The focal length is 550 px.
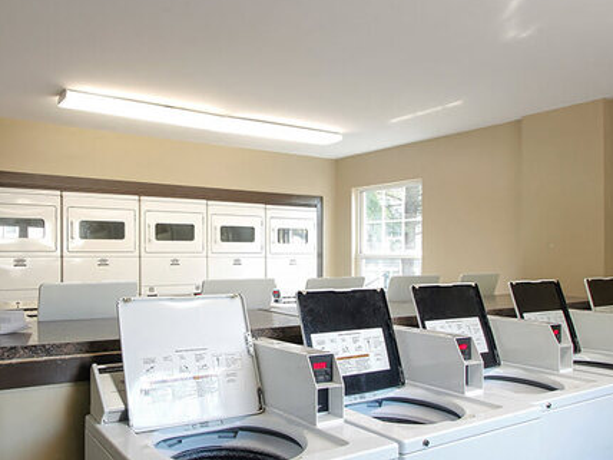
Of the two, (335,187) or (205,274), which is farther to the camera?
(335,187)

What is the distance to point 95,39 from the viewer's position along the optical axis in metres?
2.98

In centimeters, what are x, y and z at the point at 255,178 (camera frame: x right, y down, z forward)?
(-60, -61, 648)

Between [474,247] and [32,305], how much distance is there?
418 cm

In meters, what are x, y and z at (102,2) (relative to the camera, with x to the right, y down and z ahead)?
(-0.97, -1.08, 2.53)

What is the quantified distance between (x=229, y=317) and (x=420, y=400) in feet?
2.61

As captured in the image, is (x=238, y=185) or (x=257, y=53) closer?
(x=257, y=53)

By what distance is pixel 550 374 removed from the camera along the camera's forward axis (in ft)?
8.29

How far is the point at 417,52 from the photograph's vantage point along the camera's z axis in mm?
3305

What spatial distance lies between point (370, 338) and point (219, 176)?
4260 mm

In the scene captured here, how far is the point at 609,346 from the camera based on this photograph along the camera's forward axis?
312 cm

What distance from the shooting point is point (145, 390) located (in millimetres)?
1726

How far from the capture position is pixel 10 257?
4.79 m

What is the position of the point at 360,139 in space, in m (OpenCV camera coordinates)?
(0.56, -0.96, 5.89)

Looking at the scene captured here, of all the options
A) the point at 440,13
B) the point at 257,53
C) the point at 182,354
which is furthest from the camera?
the point at 257,53

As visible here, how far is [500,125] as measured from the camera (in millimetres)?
5314

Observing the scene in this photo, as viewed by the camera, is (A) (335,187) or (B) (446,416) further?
(A) (335,187)

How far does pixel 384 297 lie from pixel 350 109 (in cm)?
262

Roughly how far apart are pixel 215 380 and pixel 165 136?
13.9 ft

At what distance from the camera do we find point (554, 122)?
471 centimetres

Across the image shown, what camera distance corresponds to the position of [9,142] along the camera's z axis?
483 centimetres

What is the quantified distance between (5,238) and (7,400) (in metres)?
3.53

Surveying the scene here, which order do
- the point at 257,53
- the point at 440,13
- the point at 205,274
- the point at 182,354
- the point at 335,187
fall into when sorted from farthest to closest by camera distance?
the point at 335,187, the point at 205,274, the point at 257,53, the point at 440,13, the point at 182,354
